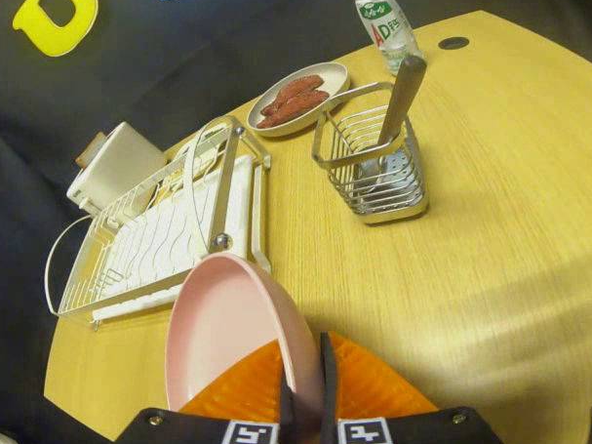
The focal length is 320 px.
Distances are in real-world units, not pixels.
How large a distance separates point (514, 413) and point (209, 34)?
0.830 meters

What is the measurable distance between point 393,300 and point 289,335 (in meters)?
0.131

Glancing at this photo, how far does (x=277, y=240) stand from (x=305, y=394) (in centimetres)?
25.9

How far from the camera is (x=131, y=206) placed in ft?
1.938

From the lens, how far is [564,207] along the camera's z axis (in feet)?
0.584

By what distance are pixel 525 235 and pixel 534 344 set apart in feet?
0.304

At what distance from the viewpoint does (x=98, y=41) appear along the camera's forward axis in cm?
56.7

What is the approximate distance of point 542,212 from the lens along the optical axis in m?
0.189

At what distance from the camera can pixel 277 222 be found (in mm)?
372

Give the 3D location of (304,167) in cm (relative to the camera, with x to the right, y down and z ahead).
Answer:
(1.1, -8.2, 41.3)

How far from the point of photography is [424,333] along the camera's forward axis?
0.190 metres

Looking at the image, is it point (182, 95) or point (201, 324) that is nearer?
point (201, 324)

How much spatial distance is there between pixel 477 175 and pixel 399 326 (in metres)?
0.167

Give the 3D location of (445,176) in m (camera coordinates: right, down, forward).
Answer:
(0.139, -0.049, 0.274)

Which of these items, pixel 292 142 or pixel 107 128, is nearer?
pixel 292 142

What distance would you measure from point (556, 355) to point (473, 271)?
9.5 cm

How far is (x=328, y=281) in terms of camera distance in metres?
0.271

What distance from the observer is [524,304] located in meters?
0.159

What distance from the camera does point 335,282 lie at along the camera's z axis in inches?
10.46

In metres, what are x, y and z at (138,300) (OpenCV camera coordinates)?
(-0.228, 0.130, 0.411)

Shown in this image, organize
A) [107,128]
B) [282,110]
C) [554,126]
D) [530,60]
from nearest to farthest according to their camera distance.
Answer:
1. [554,126]
2. [530,60]
3. [282,110]
4. [107,128]

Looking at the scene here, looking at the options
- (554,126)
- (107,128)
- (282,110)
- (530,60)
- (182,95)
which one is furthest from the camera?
(107,128)

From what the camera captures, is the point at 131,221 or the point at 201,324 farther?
the point at 131,221
